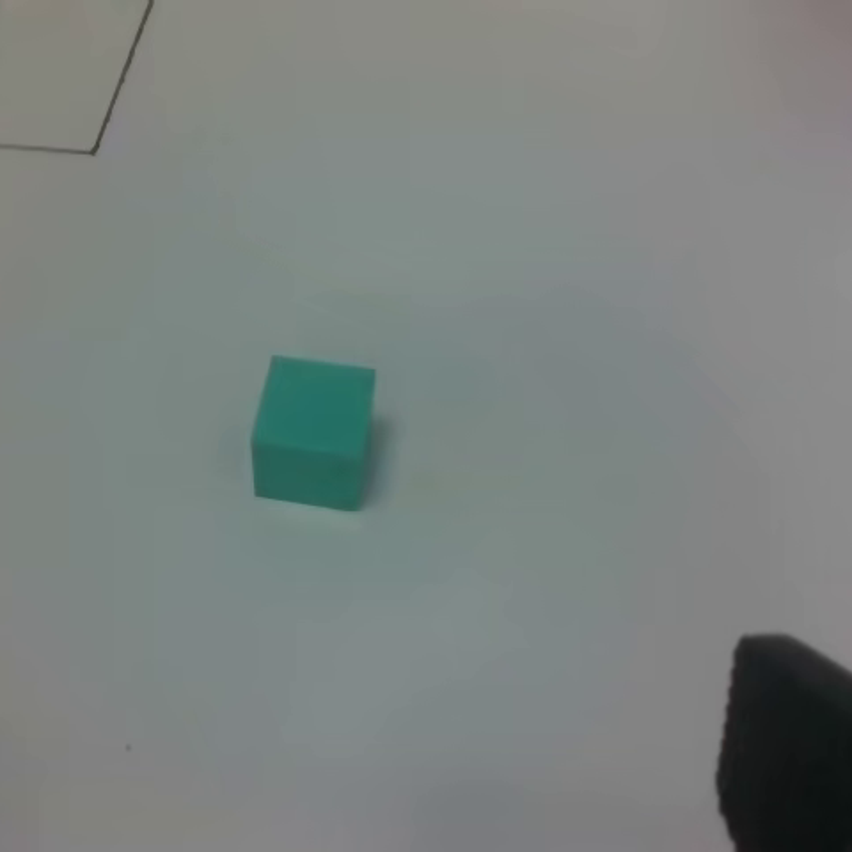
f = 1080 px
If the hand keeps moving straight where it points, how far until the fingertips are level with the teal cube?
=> 26.1 cm.
